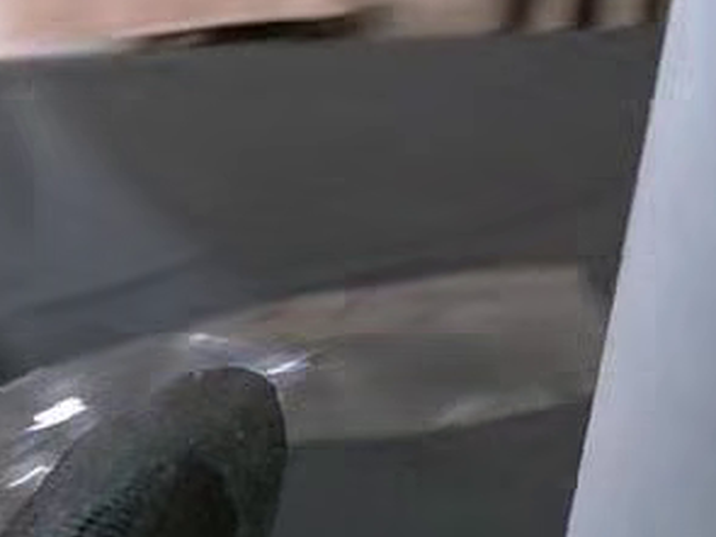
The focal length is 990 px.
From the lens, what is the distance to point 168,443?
79 mm

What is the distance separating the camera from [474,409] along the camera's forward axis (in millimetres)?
263

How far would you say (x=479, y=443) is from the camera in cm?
25.3

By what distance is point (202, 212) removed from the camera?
33.5 centimetres

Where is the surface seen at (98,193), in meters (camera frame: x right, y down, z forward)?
(-0.084, -0.025, 0.343)

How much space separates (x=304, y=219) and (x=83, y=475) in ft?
0.859

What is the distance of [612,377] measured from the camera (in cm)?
6.0

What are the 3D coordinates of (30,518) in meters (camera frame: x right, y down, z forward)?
(-0.022, 0.017, 0.072)

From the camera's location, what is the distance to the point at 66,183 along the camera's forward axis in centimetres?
34.8

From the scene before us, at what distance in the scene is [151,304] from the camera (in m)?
0.296

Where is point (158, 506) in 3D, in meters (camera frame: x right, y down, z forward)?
(-0.014, 0.017, 0.074)

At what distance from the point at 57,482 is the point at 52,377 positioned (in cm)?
20.6

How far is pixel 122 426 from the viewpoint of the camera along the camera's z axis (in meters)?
0.081

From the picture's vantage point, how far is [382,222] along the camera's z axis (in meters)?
0.336

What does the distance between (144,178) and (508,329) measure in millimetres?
141
